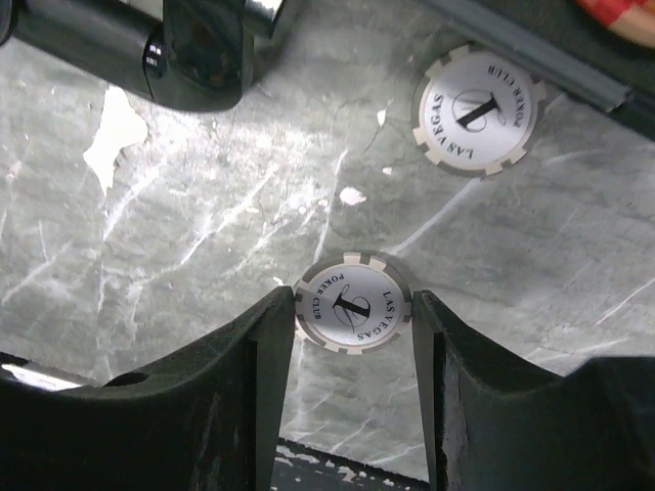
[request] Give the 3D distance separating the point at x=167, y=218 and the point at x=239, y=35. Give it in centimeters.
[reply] About 8.8 cm, straight-line.
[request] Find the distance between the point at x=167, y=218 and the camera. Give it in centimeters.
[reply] The point at x=167, y=218 sits about 16.8 cm away.
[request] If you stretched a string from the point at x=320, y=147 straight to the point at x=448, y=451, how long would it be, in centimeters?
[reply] About 9.9 cm apart.
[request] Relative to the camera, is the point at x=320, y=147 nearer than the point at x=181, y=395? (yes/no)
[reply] No
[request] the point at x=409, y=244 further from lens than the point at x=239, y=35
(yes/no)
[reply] Yes
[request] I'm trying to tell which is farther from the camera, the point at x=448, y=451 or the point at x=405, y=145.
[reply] Looks like the point at x=405, y=145.
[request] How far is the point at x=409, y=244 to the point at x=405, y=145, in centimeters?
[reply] It comes to 3.6 cm.
